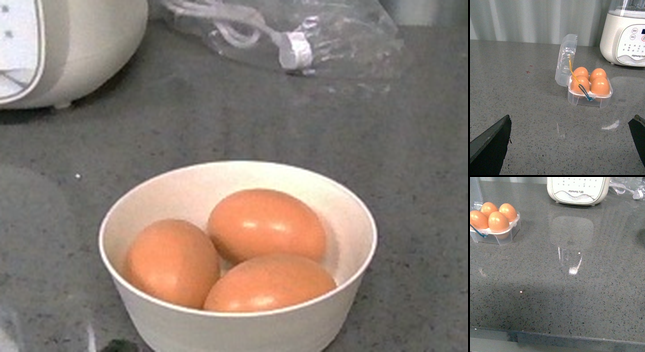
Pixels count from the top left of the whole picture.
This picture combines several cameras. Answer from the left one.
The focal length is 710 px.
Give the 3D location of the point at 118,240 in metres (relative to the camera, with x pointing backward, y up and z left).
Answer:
(-0.315, -0.028, 0.051)

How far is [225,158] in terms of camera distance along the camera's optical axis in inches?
18.45

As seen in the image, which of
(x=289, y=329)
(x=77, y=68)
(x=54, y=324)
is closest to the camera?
(x=289, y=329)

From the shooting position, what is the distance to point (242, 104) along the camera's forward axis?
0.548 meters

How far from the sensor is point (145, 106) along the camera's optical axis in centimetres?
54.6

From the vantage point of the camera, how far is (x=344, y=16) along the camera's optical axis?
58.9 cm

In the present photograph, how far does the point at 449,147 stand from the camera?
47.7 cm

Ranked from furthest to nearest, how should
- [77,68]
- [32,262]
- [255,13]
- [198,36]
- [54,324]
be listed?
[198,36] → [255,13] → [77,68] → [32,262] → [54,324]

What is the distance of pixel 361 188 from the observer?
430 mm

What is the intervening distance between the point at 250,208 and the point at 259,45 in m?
0.313

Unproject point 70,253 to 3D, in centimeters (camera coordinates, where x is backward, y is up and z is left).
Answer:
(-37.6, -4.1, 8.6)

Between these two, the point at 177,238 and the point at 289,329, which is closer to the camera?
the point at 289,329

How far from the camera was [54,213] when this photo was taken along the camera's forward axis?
1.347 ft

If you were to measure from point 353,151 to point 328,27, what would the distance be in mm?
154

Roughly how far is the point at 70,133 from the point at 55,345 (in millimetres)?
222

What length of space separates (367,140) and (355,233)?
18.2 cm

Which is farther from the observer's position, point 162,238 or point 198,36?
point 198,36

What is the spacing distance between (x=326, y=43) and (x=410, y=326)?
0.324m

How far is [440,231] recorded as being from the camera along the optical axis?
38.6cm

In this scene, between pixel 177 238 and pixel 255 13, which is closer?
pixel 177 238

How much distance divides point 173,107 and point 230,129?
2.28 inches

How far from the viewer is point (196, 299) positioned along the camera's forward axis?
29.3cm

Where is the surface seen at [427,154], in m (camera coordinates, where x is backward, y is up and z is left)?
(-0.470, 0.014, -0.130)
